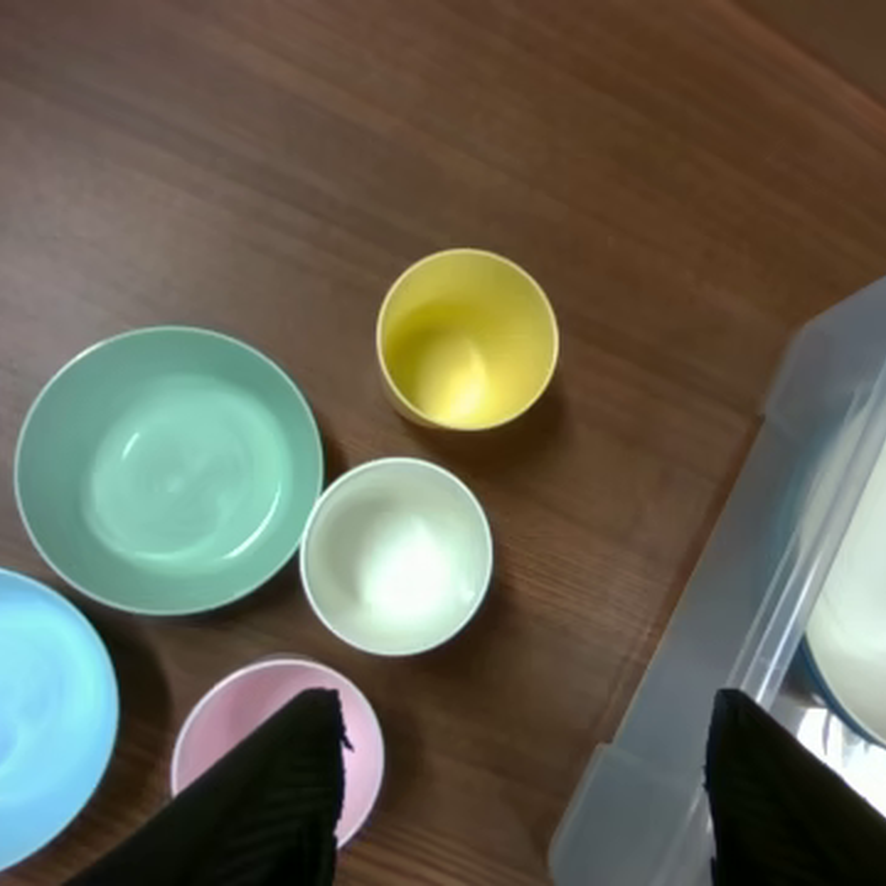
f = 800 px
[request] Could the gripper sweep through the whole left half of the photo and hit the green bowl at <171, 441>?
[reply] Yes.
[request] Suppose a robot drags the green bowl at <171, 441> a little to the left. Relative to the image, is that toward the centre or away from the centre?
[reply] Away from the centre.
